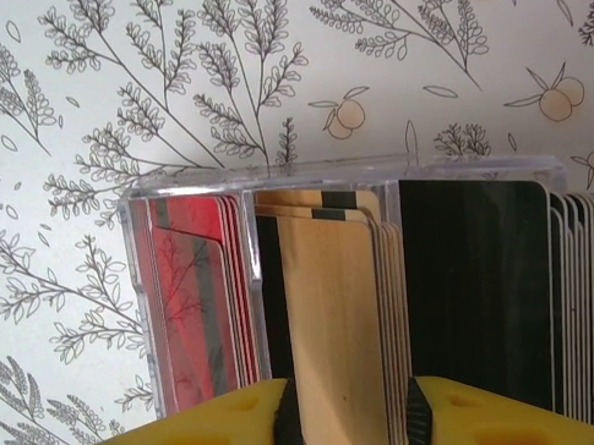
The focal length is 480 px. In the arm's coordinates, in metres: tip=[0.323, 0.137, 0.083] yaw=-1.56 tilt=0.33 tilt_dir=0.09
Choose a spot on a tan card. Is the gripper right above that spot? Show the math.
Tan card: pixel (337, 329)
Going straight down, the gripper lands at: (353, 372)
Gap right in the picture ≈ -0.004 m
Gap up in the picture ≈ 0.008 m
Picture right, in the arm's axes = (cos(yaw), sin(yaw)) = (cos(-1.56), sin(-1.56)) = (0.011, -1.000)
Picture up, in the arm's axes = (-sin(yaw), cos(yaw)) = (1.000, 0.011)
Move = gap right · picture right + gap up · picture up = -0.004 · (0.011, -1.000) + 0.008 · (1.000, 0.011) = (0.008, 0.004) m
Goal = tip + move = (0.323, 0.137) + (0.008, 0.004) = (0.331, 0.141) m
Distance to move = √(0.008² + 0.004²) = 0.009 m
Lined up (within 0.02 m)? 0.009 < 0.02, so yes
